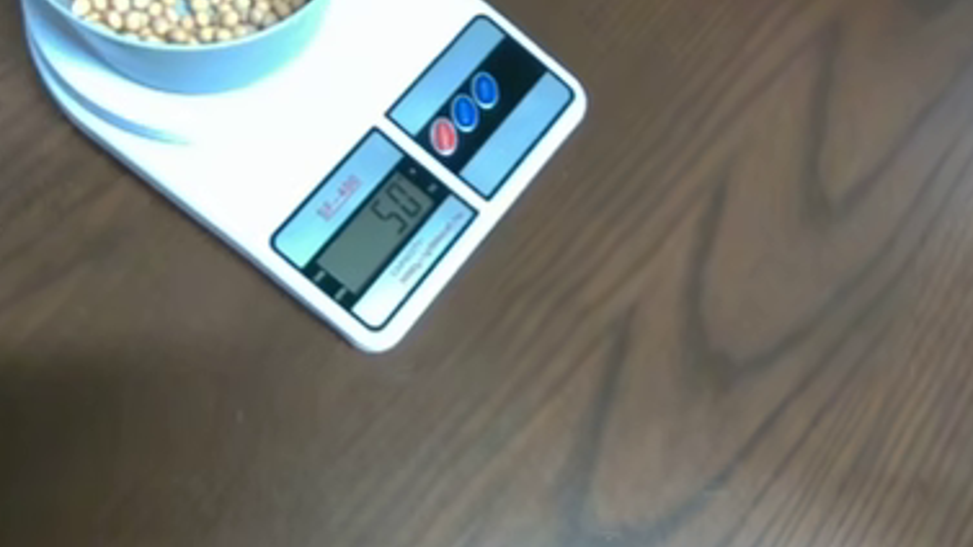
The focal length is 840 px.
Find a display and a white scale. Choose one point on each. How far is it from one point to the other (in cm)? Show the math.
Display: at (398, 205), depth: about 33.6 cm
White scale: at (300, 161), depth: about 33.1 cm
Offset across the image: about 4.2 cm
Depth offset = 33.6 - 33.1 = 0.5 cm
Total distance = sqrt(offset across the image^2 + depth offset^2) = sqrt(4.2^2 + 0.5^2) = 4.2 cm
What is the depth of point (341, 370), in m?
0.333
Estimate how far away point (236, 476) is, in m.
0.317
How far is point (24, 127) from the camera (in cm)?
34.6
